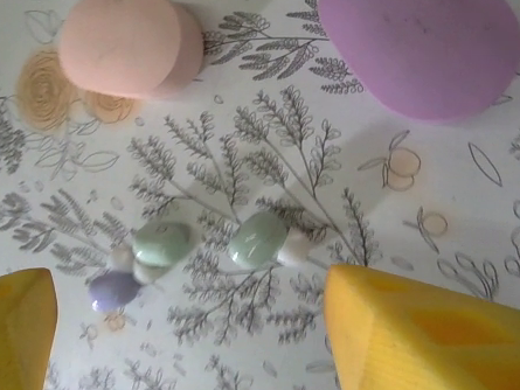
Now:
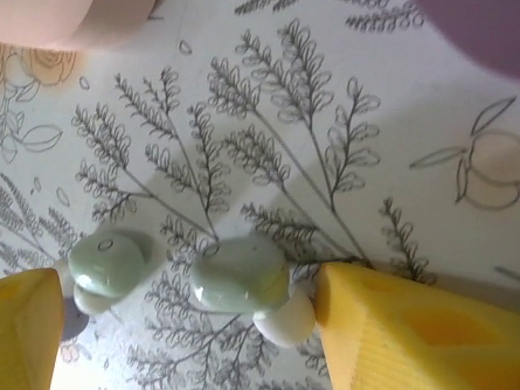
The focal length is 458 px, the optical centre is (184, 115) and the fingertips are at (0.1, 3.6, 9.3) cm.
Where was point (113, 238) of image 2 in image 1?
[167, 225]
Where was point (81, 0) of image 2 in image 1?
[163, 68]
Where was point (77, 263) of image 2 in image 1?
[140, 243]
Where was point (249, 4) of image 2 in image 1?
[262, 74]
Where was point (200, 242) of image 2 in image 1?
[226, 226]
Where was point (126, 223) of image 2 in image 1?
[171, 218]
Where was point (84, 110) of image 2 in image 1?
[139, 140]
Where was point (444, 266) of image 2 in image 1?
[377, 224]
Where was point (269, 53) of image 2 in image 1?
[274, 104]
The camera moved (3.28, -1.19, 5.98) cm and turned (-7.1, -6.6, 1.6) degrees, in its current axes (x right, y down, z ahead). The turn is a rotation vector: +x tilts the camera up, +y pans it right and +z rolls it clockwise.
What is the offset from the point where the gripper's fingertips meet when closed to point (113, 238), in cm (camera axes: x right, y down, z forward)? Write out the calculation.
In image 1: (167, 225)
Lens distortion: small
Corrected for the turn = (167, 225) rotated by (7.1, 6.6, -1.6) degrees = (222, 166)
Disparity in x = 222 - 113 = 109 px
Pixels from centre = 222 - 184 = 38 px
Depth = (focal length * move right - pixels from centre * move ahead) / disparity = (458 * 3.28 - 38 * 5.98) / 109 = (1502.24 - 227.24) / 109 = 1275 / 109 = 11.7 cm
Right of the camera = (x - centre x) * depth / focal length = (113 - 184) * 11.7 / 458 = -1.8 cm
Down from the camera = (y - centre y) * depth / focal length = (238 - 115) * 11.7 / 458 = 3.1 cm
From the fingertips = (right, down, depth) - fingertips = (-1.8, 3.1, 11.7) - (0.1, 3.6, 9.3) = (-1.9, -0.5, 2.4) cm
Would closing now pinch that exact spot? no
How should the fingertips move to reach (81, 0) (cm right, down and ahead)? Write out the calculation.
In image 1: (163, 68)
Lens distortion: small
Corrected for the turn = (163, 68) rotated by (7.1, 6.6, -1.6) degrees = (214, 9)
Disparity in x = 214 - 81 = 133 px
Pixels from centre = 214 - 184 = 30 px
Depth = (focal length * move right - pixels from centre * move ahead) / disparity = (458 * 3.28 - 30 * 5.98) / 133 = (1502.24 - 179.4) / 133 = 1322.84 / 133 = 9.9 cm
Right of the camera = (x - centre x) * depth / focal length = (81 - 184) * 9.9 / 458 = -2.2 cm
Down from the camera = (y - centre y) * depth / focal length = (0 - 115) * 9.9 / 458 = -2.5 cm
From the fingertips = (right, down, depth) - fingertips = (-2.2, -2.5, 9.9) - (0.1, 3.6, 9.3) = (-2.3, -6.1, 0.6) cm
Would closing now pinch that exact spot? no
